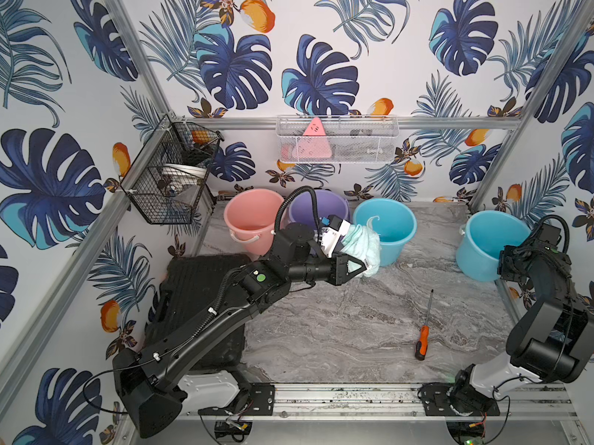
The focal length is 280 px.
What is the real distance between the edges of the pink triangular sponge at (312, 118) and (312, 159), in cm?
13.3
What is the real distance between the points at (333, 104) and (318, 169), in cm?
28.1
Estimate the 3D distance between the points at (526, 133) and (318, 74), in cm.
73.7
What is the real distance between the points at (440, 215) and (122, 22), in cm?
122.9
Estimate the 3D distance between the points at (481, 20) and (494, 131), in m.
0.381
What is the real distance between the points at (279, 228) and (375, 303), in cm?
56.1
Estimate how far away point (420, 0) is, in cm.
70.5
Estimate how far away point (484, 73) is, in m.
0.829
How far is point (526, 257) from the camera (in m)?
0.648
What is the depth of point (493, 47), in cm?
79.1
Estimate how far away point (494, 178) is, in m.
1.109
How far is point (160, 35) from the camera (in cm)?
76.5
